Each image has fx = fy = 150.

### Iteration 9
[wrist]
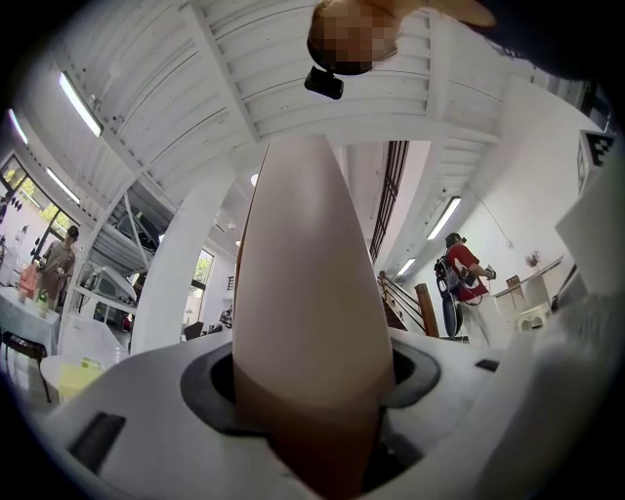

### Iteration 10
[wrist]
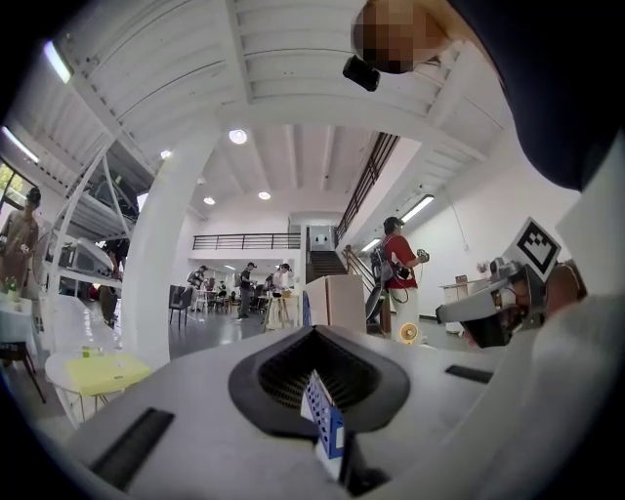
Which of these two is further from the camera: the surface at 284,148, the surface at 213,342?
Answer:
the surface at 284,148
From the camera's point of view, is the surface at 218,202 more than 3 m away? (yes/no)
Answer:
yes
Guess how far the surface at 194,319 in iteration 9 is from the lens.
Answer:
5.11 m
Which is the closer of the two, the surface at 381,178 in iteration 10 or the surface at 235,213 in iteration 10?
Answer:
the surface at 381,178 in iteration 10
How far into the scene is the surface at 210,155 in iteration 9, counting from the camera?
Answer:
1.50 m
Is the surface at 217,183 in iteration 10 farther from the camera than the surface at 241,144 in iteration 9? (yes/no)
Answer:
yes
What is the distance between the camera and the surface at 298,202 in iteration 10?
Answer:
7.43 m
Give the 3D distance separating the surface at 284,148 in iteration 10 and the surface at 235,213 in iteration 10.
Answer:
3.91 m
